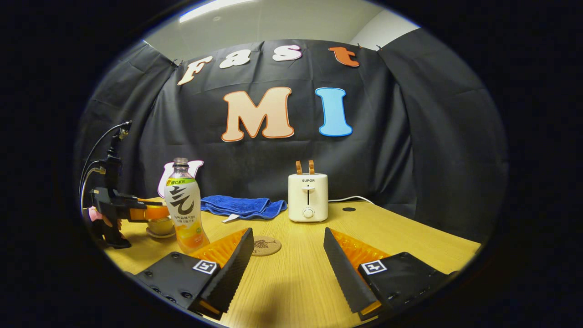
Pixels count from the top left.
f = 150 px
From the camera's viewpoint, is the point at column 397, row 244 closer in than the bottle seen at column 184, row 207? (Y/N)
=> N.
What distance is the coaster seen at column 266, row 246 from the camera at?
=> Estimated at 295 millimeters.
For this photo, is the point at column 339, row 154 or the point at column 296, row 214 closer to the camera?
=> That's the point at column 296, row 214.
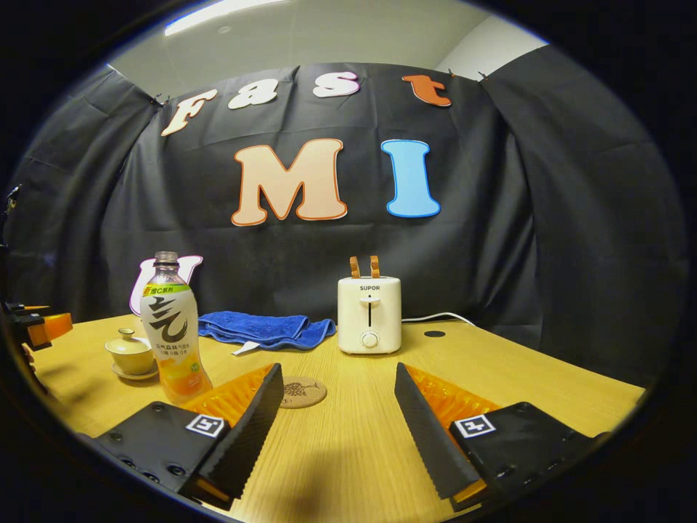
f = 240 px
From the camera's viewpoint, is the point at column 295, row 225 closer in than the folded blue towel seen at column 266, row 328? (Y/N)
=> N.
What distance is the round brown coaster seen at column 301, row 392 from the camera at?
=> Estimated at 289 millimeters.
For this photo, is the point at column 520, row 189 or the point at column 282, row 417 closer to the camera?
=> That's the point at column 282, row 417.
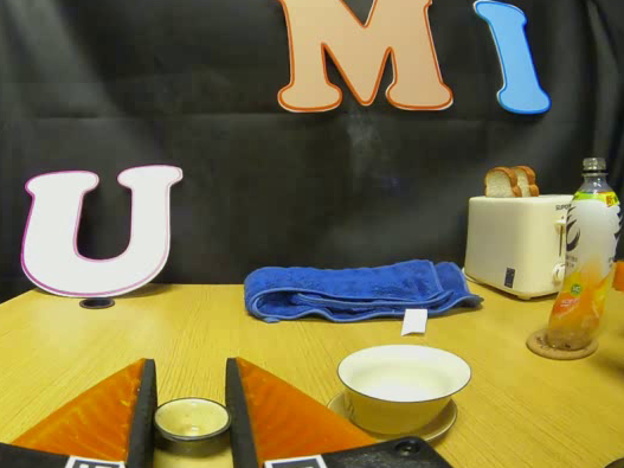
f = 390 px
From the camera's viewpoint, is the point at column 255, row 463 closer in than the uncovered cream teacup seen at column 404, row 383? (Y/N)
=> Y.
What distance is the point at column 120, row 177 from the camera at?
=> Estimated at 690 millimeters.
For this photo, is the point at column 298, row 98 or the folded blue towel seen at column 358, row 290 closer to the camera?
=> That's the folded blue towel seen at column 358, row 290.
